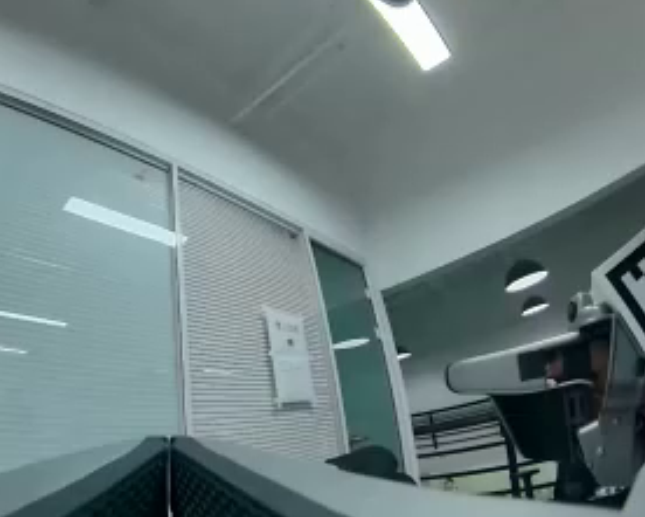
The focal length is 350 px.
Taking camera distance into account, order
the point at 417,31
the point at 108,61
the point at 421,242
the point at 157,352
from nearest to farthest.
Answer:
the point at 157,352 → the point at 108,61 → the point at 417,31 → the point at 421,242

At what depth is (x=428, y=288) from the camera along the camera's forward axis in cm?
556.4

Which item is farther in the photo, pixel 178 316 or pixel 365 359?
pixel 365 359

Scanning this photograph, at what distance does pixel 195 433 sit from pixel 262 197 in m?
1.51

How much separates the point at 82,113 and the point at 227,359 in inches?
49.14

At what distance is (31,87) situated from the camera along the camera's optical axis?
3.326 ft

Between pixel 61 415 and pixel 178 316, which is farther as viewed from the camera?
pixel 178 316

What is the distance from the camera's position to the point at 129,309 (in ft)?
3.55

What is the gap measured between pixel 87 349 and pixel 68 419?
0.23 m

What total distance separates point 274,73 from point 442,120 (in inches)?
64.90

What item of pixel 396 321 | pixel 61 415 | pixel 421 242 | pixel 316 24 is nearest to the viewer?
pixel 61 415

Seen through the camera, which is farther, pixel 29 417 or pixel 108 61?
pixel 108 61

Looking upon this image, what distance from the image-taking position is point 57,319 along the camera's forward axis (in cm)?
83.2

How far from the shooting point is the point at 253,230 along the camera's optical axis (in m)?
1.98

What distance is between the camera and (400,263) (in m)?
3.28

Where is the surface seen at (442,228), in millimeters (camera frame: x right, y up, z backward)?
(1022, 253, -3187)

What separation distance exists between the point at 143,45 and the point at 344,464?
96.02 inches

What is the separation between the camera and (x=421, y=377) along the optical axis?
18.415ft

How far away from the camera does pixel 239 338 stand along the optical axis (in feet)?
5.01

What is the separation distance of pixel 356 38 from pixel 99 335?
8.665 ft

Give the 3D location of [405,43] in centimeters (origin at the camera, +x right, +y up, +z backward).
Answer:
(54.4, 120.1, -198.6)

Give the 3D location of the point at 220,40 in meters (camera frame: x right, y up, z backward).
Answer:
(-0.599, 1.546, -2.229)

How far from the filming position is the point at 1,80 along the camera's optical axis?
2.937ft
